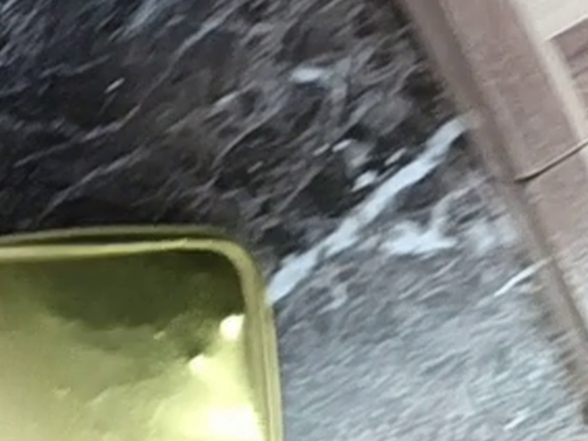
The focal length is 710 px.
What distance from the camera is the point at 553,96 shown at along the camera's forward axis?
0.175 meters

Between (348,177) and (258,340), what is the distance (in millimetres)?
52

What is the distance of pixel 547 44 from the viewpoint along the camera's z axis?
0.569 feet

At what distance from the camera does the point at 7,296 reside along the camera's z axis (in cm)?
19.4

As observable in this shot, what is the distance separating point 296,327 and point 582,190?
0.088 m

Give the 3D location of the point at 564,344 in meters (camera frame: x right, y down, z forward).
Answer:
(0.083, 0.039, 0.208)

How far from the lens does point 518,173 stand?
6.97 inches

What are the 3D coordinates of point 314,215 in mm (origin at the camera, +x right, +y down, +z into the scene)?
(6, -1, 200)

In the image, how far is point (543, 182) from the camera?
17.7 centimetres

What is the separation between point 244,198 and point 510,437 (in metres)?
0.111

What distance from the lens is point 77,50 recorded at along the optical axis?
0.192 metres

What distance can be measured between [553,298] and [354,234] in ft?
0.211

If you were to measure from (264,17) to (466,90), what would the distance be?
0.197 feet

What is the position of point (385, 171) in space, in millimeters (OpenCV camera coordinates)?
(26, -14, 201)

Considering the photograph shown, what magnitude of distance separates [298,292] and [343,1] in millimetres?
84

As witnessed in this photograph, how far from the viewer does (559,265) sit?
180 millimetres

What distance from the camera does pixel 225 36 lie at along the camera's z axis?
0.195m

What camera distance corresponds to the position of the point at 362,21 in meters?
0.197
